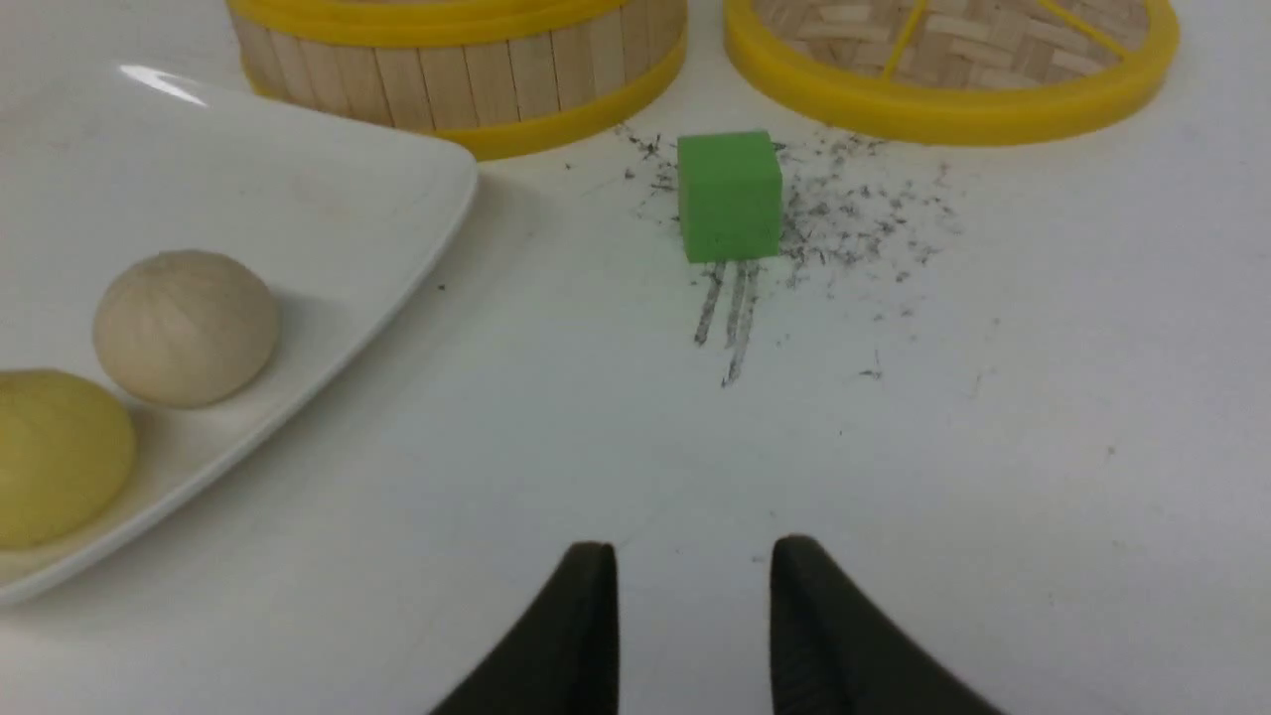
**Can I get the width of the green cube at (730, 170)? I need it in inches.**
1.4 in

